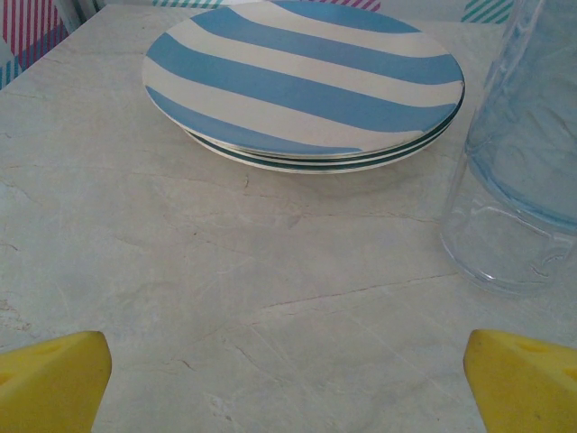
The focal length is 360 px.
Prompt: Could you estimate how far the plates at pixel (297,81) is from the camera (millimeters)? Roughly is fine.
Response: 223 millimetres

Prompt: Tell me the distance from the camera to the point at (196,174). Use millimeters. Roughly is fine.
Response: 218 millimetres

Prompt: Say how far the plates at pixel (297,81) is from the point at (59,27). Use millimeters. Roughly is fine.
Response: 348 millimetres

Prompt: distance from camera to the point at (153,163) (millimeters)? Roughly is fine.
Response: 225 millimetres

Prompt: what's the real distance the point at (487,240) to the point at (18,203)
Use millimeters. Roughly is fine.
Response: 251 millimetres

